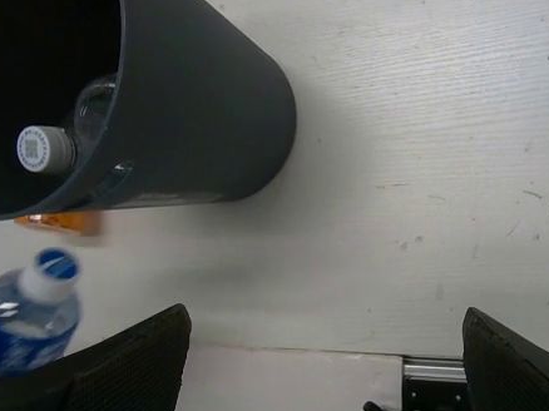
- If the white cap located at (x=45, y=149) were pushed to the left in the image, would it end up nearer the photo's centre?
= no
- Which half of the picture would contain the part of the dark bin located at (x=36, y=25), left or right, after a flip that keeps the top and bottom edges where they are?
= right
